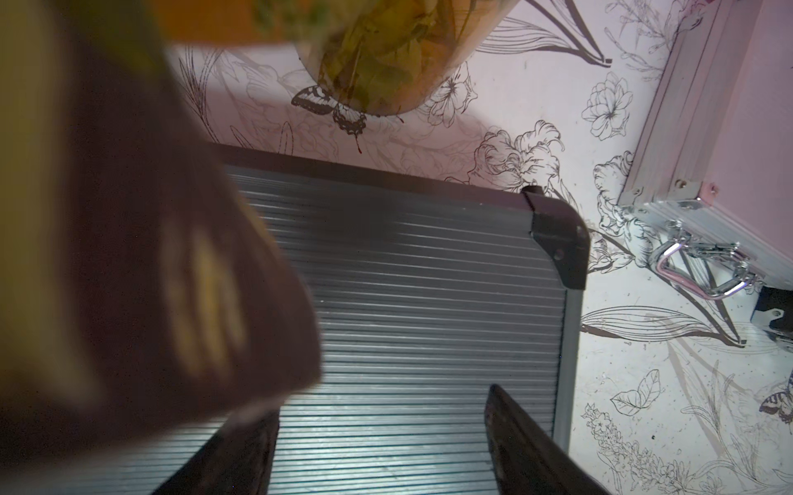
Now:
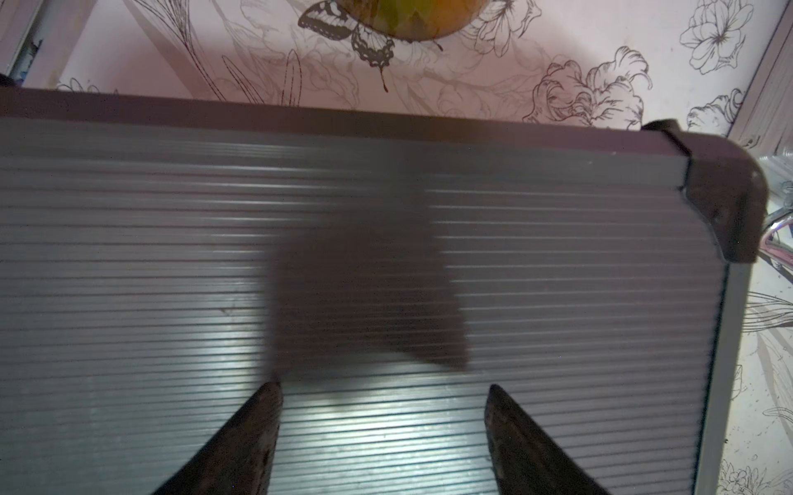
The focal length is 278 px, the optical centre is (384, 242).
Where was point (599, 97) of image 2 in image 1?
[525, 157]
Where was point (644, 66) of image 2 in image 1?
[557, 134]
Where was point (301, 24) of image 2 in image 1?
[294, 103]
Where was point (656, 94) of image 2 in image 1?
[568, 155]
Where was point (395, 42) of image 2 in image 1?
[367, 116]
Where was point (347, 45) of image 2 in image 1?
[330, 118]
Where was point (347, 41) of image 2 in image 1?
[329, 115]
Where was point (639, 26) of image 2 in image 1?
[551, 106]
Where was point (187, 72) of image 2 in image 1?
[201, 138]
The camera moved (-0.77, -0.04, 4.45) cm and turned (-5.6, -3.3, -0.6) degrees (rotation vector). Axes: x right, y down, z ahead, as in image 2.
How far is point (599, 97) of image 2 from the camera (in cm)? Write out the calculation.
Match in image 1: (525, 157)
Lens distortion: small, but non-square pixels can throw off triangulation
Depth by eye ≈ 20.4 cm
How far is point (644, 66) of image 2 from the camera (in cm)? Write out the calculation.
Match in image 1: (557, 134)
Lens distortion: small, but non-square pixels can throw off triangulation
Depth by eye ≈ 20.6 cm
